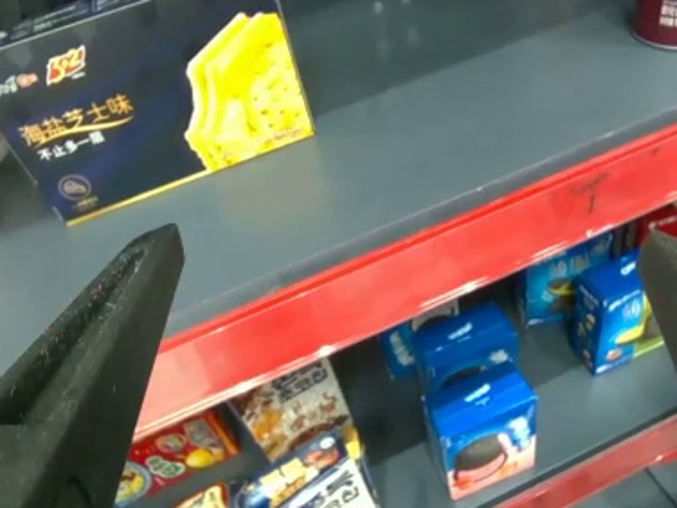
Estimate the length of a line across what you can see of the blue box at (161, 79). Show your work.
Real span ≈ 15.5 cm
Edge pixels: (6, 136), (287, 33)
Span in pixels = √((287 − 6)² + (136 − 33)²) = 299 px
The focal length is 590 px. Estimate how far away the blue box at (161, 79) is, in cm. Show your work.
Distance = focal length × real span / span in pixels = 590 × 15.5 / 299 = 30.6 cm
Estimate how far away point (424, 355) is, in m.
0.574
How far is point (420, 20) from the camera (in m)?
0.453
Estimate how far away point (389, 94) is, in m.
0.387
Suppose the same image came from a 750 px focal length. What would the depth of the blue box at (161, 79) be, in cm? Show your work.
Distance = focal length × real span / span in pixels = 750 × 15.5 / 299 = 38.9 cm
